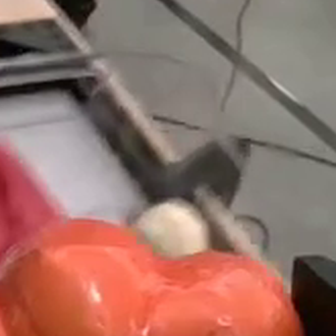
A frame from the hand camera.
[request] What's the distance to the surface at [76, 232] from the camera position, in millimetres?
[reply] 102 mm
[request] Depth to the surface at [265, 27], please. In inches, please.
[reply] 111.8 in
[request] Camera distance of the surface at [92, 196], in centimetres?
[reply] 42.5 cm
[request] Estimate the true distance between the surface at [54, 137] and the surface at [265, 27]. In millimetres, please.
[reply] 2482 mm
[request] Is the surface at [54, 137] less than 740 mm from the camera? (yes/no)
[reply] Yes
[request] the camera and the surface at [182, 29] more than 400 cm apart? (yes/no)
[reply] No
